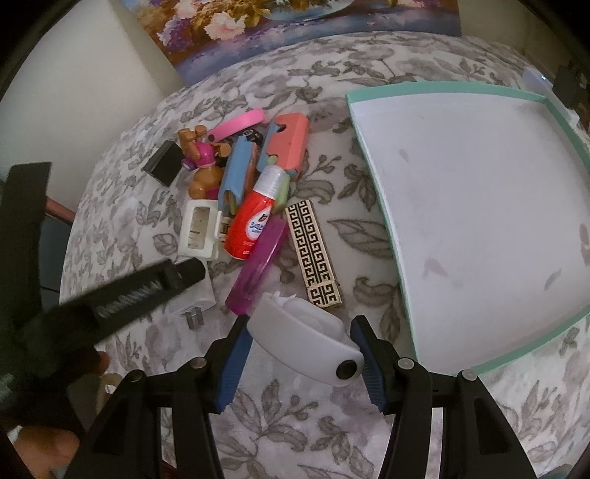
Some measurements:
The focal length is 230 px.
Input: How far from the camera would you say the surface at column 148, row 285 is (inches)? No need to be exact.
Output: 3in.
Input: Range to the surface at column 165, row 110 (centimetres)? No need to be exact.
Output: 36cm.
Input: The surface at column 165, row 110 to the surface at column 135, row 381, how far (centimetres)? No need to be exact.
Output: 53cm.
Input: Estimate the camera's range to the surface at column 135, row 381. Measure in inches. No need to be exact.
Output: 2in.
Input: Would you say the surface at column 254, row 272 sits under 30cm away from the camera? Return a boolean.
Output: True
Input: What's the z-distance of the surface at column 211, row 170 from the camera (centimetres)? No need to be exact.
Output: 18cm.
